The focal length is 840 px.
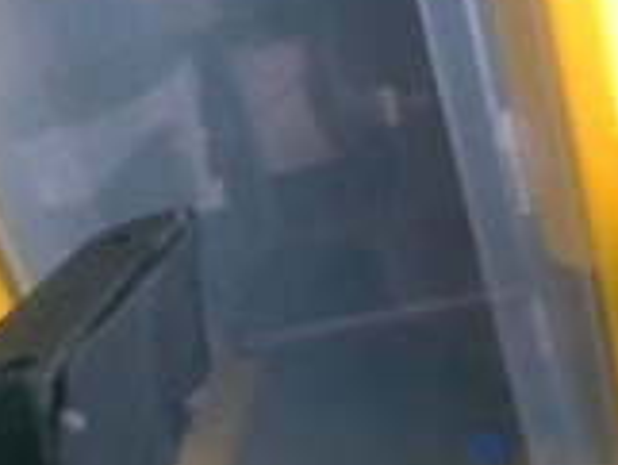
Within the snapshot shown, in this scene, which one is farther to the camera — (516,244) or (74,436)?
(516,244)

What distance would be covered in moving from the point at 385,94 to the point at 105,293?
4.6cm

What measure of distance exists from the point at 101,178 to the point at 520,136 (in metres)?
0.055

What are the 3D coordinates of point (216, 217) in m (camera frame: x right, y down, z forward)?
(-0.011, -0.002, 0.103)

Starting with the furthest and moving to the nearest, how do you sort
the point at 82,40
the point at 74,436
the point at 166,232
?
the point at 82,40 → the point at 166,232 → the point at 74,436

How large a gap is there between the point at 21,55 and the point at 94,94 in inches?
0.41

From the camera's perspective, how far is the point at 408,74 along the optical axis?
0.348 feet

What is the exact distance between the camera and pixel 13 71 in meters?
0.117

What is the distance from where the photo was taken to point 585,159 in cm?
9.0

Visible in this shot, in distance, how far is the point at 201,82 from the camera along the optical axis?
0.113 m

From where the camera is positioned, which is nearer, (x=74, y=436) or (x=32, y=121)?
(x=74, y=436)

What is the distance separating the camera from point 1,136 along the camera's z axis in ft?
0.395

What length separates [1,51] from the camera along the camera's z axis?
116 millimetres

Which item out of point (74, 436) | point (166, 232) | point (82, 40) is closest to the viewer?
point (74, 436)

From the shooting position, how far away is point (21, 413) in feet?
0.221

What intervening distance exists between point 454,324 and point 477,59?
4.2 centimetres

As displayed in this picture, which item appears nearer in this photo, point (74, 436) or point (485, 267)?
point (74, 436)

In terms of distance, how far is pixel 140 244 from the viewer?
0.295ft

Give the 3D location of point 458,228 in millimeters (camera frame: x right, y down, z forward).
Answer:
(21, -1, 113)

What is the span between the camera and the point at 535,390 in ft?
0.350

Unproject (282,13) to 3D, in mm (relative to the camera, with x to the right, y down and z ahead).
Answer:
(-3, -28, 107)
